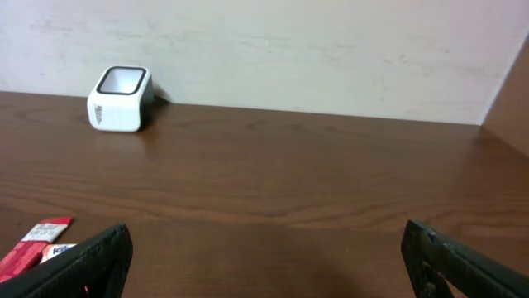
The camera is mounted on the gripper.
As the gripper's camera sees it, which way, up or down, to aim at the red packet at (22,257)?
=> Go down.
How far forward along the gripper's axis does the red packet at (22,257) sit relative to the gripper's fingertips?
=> Around 11.0 cm to go.
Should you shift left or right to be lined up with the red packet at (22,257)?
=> The red packet at (22,257)? left.
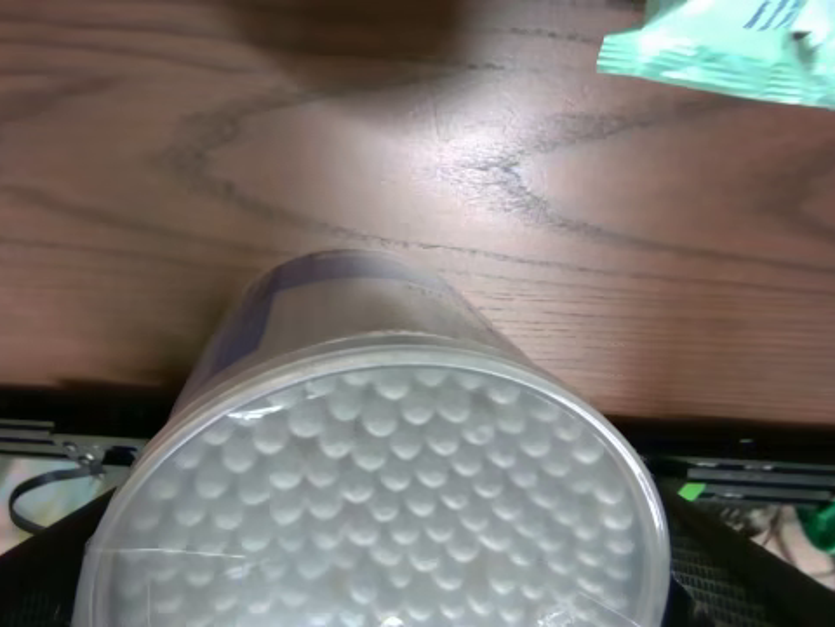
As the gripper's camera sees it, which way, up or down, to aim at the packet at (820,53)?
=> Go up.
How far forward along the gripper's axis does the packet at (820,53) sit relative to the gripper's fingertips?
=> Around 7.7 cm to go.
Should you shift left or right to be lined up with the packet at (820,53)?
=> The packet at (820,53)? right.
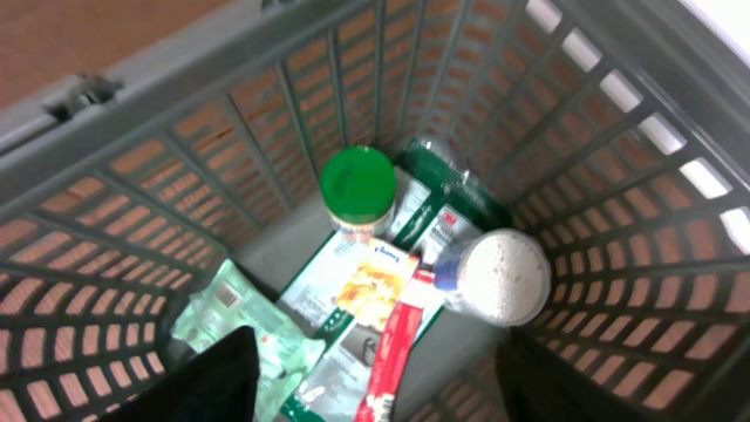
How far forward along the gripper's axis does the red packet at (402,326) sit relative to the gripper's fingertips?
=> Around 21.2 cm to go.
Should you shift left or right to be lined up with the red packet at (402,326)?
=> The red packet at (402,326)? right.
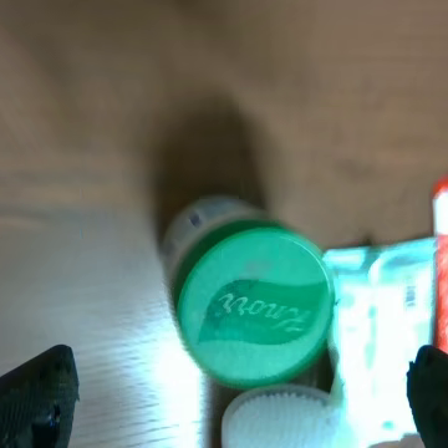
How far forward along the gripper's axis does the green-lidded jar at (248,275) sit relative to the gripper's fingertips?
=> Around 6.1 cm to go.
